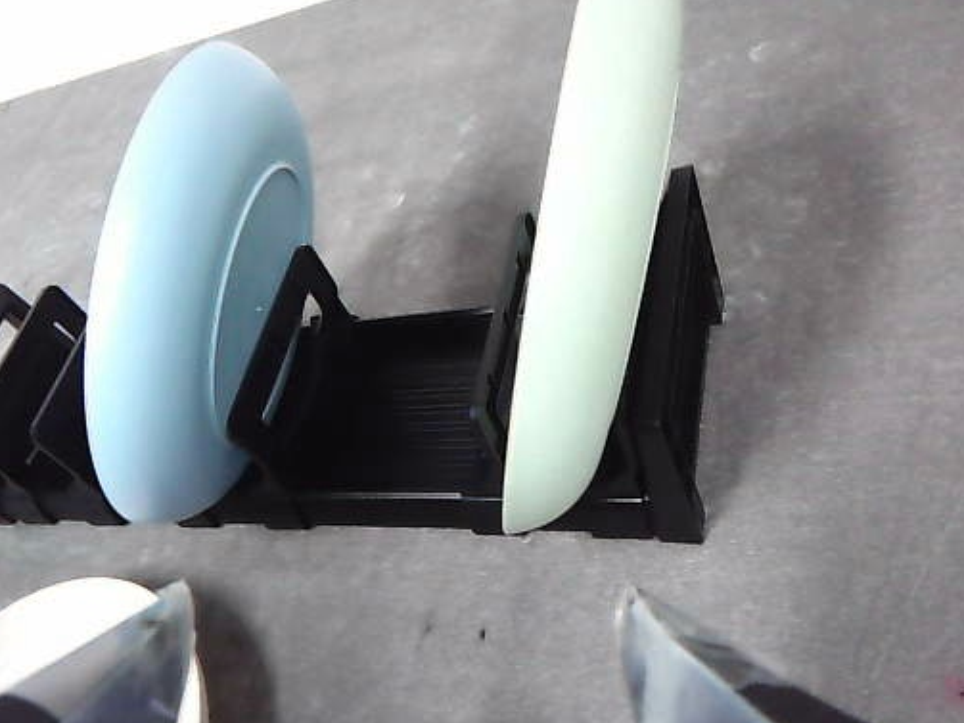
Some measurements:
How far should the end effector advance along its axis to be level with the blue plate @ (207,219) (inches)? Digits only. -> 7.2
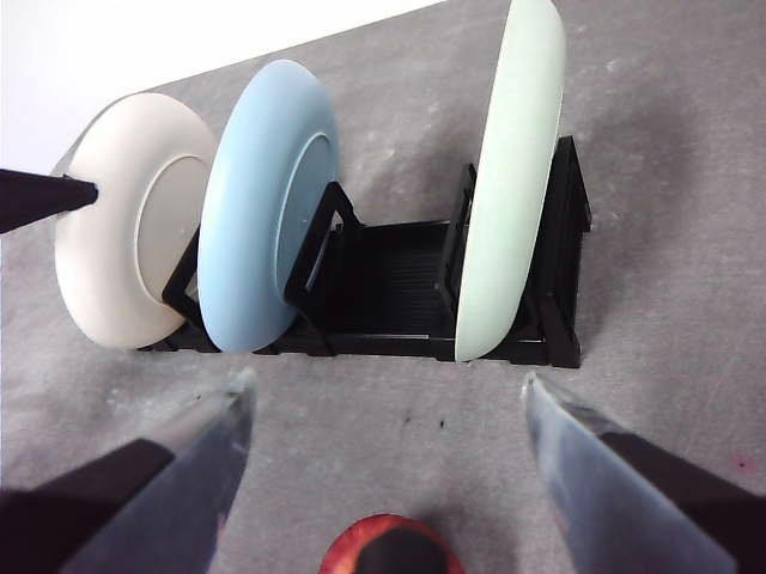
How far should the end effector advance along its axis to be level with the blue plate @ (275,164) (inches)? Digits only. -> 7.3
